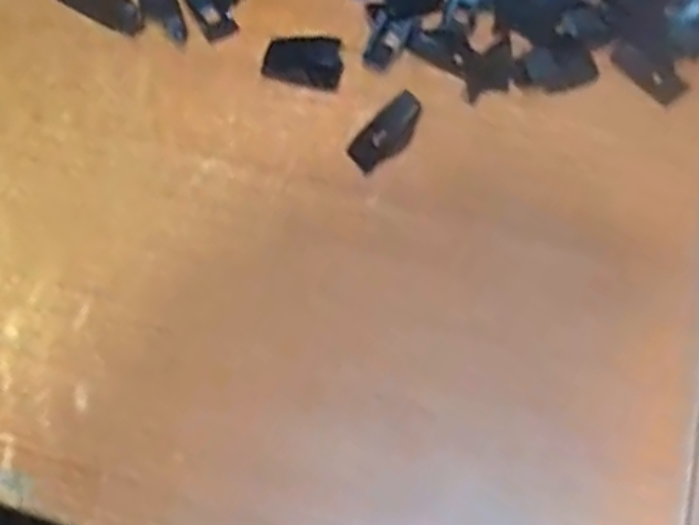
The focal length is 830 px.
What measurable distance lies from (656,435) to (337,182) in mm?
182

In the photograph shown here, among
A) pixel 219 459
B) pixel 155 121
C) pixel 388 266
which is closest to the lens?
pixel 219 459

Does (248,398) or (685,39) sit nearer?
(248,398)

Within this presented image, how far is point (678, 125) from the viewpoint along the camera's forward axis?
41.8 centimetres

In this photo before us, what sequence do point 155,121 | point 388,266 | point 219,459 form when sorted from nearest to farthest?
1. point 219,459
2. point 388,266
3. point 155,121

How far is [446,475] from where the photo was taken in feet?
1.103

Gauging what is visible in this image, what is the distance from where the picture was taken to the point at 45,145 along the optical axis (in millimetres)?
421

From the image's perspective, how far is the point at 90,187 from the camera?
0.408 meters

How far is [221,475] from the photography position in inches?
13.31

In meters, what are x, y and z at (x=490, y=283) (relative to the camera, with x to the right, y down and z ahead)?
(0.063, 0.009, 0.372)

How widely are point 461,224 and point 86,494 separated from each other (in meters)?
0.202

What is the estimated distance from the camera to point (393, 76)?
0.435 meters

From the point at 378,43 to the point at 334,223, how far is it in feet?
0.361

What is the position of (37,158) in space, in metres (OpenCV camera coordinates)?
(-0.158, -0.053, 0.417)

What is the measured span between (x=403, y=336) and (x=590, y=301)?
84 mm

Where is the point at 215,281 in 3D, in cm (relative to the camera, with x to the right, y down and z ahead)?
(-6.1, 0.9, 37.8)

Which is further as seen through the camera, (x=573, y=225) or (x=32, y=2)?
(x=32, y=2)

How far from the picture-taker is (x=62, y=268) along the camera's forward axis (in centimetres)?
38.6

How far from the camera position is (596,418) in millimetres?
343

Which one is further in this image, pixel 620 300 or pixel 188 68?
pixel 188 68

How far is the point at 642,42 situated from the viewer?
1.430 ft

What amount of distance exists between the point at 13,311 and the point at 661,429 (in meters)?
0.286

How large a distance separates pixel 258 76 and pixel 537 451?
23.6cm
